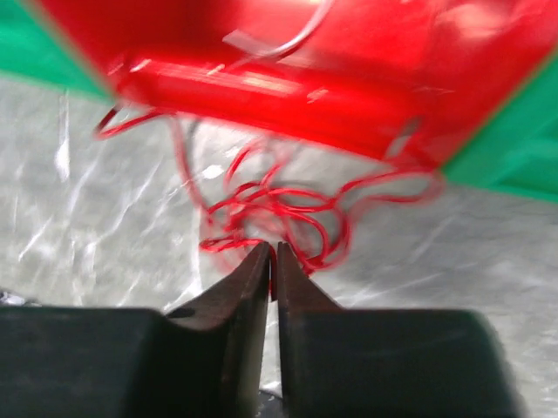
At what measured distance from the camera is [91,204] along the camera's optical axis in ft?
0.636

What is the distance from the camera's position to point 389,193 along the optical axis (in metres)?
0.155

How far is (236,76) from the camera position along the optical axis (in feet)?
0.347

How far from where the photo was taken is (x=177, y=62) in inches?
4.27

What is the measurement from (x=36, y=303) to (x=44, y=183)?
9.8 centimetres

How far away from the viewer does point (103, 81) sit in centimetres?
11.6

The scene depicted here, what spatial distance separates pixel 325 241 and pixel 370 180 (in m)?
0.038

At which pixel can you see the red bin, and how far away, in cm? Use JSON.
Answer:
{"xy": [288, 87], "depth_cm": 10.4}

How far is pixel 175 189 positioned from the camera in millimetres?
178

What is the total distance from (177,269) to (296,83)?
137 millimetres

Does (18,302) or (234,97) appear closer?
(234,97)

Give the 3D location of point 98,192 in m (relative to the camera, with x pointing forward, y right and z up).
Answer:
(0.190, -0.104, 0.008)

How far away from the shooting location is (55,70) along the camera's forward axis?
124mm

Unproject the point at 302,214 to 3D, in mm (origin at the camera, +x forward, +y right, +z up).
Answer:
(168, 8, -4)

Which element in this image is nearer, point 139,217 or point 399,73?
point 399,73

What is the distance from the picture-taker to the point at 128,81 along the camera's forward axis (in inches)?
4.50

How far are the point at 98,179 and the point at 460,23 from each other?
0.185 metres
